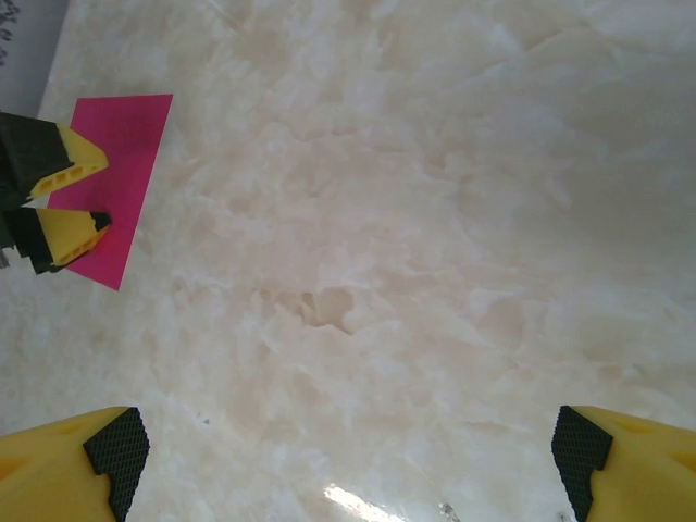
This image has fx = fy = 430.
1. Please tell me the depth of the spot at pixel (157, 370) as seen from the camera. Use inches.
13 in
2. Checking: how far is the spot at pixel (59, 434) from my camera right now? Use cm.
8 cm
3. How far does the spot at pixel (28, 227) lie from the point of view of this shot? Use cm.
38 cm
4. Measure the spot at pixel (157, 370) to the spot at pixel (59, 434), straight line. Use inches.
11 in
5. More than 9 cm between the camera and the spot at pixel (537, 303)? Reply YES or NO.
YES
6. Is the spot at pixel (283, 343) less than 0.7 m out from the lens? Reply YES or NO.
YES
